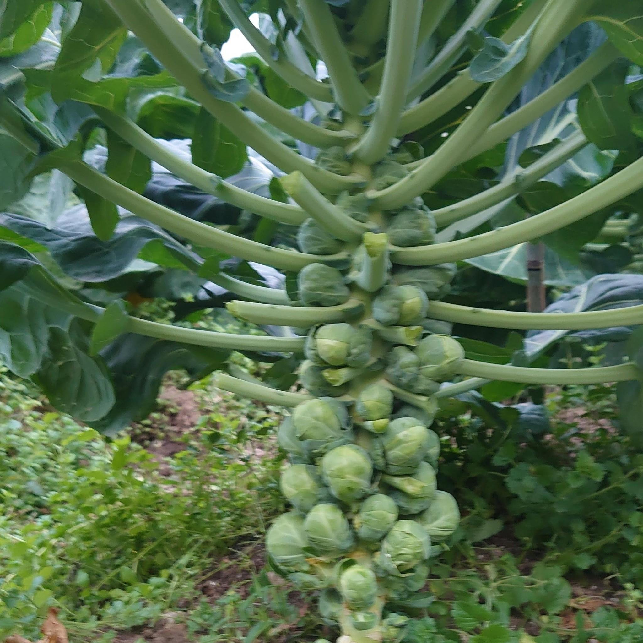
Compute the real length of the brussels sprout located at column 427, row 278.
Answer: approximately 1.5 in
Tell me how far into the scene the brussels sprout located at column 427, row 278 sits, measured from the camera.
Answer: approximately 22.9 in
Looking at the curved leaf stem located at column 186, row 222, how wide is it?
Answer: approximately 0.5 in
